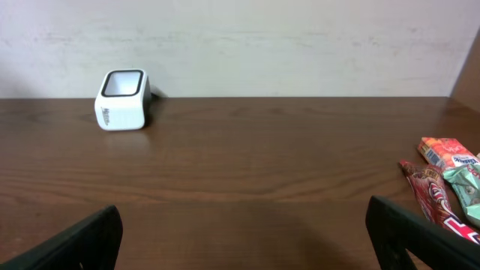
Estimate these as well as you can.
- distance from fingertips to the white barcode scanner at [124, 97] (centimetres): 43
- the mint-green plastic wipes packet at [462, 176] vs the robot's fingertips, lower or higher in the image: higher
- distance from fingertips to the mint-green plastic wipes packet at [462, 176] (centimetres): 38
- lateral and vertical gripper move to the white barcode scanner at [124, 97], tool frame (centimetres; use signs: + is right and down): [-22, 6]
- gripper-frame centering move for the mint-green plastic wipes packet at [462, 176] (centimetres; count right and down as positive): [30, 12]
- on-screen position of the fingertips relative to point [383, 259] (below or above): above
